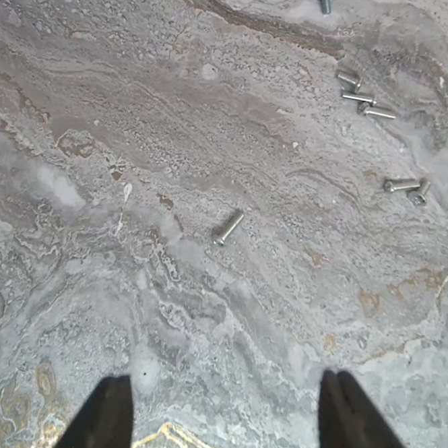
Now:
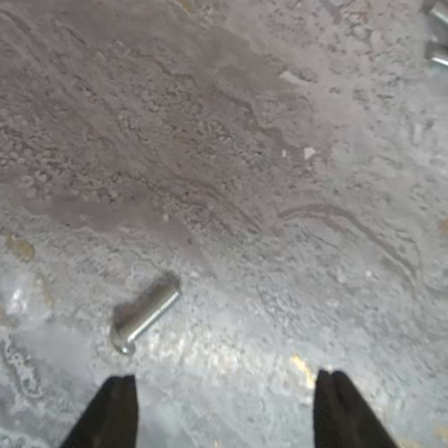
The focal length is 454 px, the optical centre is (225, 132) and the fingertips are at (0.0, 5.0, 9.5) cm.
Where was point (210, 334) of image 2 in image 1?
[260, 239]
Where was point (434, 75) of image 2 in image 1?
[346, 104]
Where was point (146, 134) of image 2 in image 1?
[220, 143]
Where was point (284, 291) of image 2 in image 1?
[294, 214]
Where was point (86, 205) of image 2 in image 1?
[195, 178]
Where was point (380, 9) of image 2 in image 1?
[316, 78]
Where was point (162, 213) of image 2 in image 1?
[230, 179]
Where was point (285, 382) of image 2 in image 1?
[302, 263]
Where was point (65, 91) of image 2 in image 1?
[183, 127]
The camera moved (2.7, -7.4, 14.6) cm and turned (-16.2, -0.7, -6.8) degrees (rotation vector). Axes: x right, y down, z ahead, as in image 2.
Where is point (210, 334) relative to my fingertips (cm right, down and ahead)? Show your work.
In image 1: (260, 239)
Lens distortion: small
With the camera's turn undone = (260, 239) rotated by (16.2, 0.7, 6.8) degrees = (260, 113)
Shift in y = 113 − 334 = -221 px
Pixels from centre = 113 − 132 = -19 px
Depth = (focal length × move down − pixels from centre × move ahead) / shift = (454 × (-7.4) − (-19) × 14.6) / (-221) = (-3359.6 − (-277.4)) / (-221) = -3082.2 / (-221) = 13.9 cm
Right of the camera ≈ -0.5 cm
Down from the camera ≈ 5.8 cm
From the fingertips = (right, down, depth) − fingertips = (-0.5, 5.8, 13.9) − (0.0, 5.0, 9.5) = (-0.5, 0.8, 4.4) cm
Between the fingers? no
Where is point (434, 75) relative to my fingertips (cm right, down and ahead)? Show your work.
In image 1: (346, 104)
Lens distortion: small
With the camera's turn undone = (346, 104) rotated by (16.2, 0.7, 6.8) degrees = (369, -15)
Shift in y = -15 − 75 = -90 px
Pixels from centre = -15 − 132 = -147 px
Depth = (focal length × move down − pixels from centre × move ahead) / shift = (454 × (-7.4) − (-147) × 14.6) / (-90) = (-3359.6 − (-2146.2)) / (-90) = -1213.4 / (-90) = 13.5 cm
Right of the camera = (x − centre x) × depth / focal length = (434 − 225) × 13.5 / 454 = 6.2 cm
Down from the camera = (y − centre y) × depth / focal length = (75 − 132) × 13.5 / 454 = -1.7 cm
From the fingertips = (right, down, depth) − fingertips = (6.2, -1.7, 13.5) − (0.0, 5.0, 9.5) = (6.2, -6.7, 4.0) cm
Between the fingers? no
